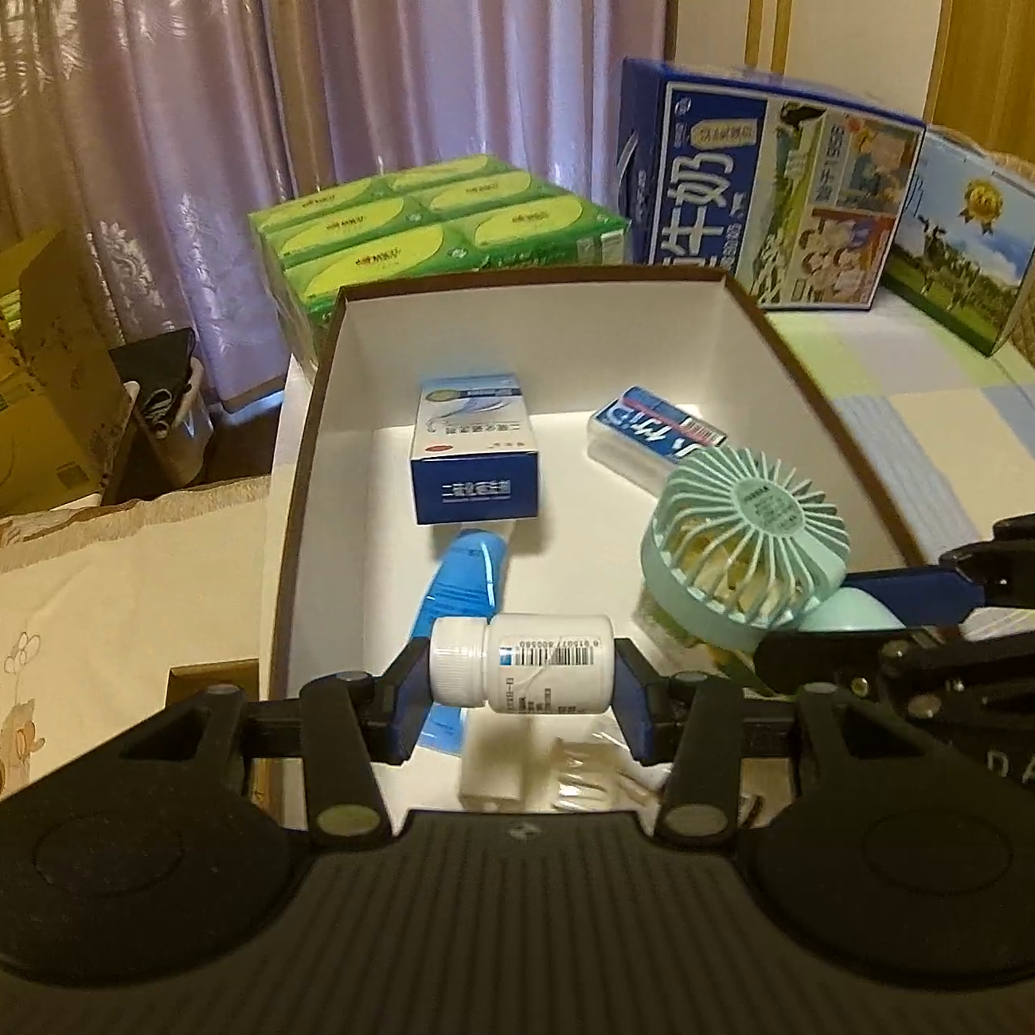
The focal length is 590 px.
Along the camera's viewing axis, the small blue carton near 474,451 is 29.1 cm out.
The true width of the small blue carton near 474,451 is 6.3 cm.
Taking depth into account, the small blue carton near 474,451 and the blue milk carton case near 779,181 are 36.9 cm apart.
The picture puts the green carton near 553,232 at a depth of 42.0 cm.
